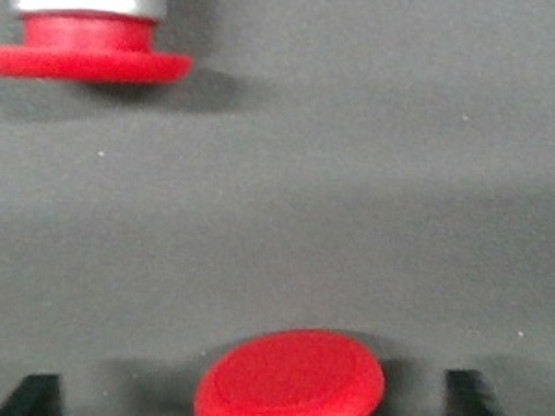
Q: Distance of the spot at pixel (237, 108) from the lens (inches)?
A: Approximately 6.2 inches
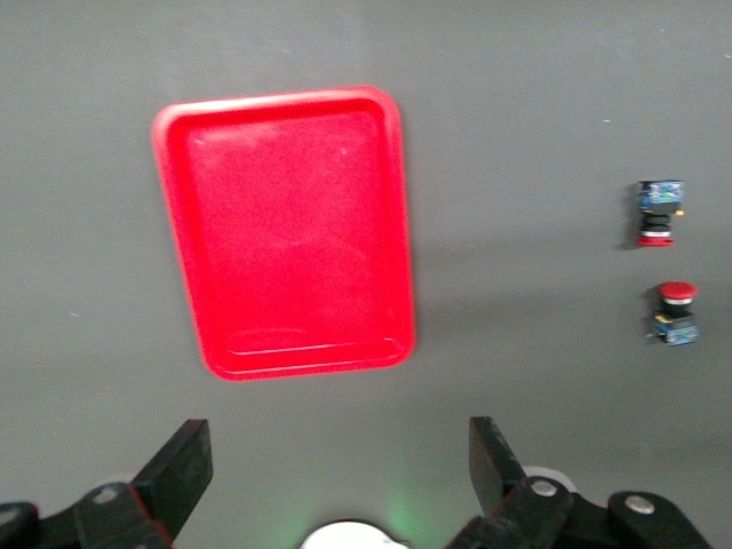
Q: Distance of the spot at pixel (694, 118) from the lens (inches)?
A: Approximately 20.1 inches
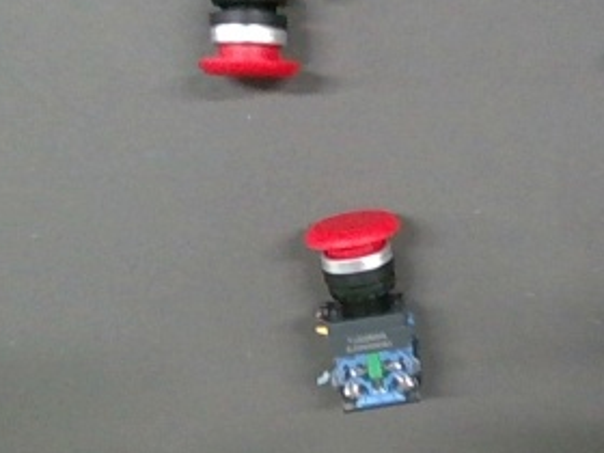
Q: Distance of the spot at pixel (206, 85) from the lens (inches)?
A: Approximately 14.2 inches
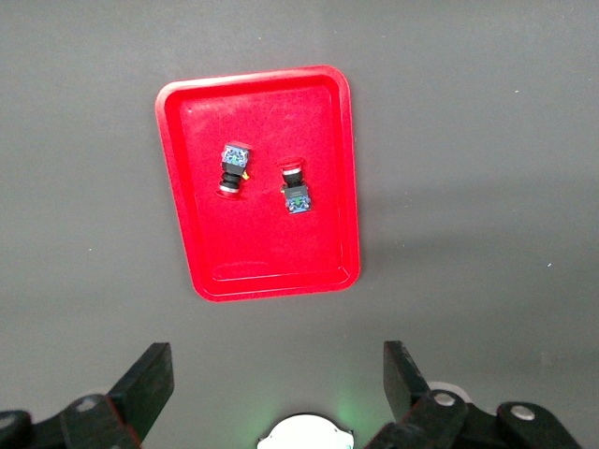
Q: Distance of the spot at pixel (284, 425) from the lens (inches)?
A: Approximately 27.0 inches
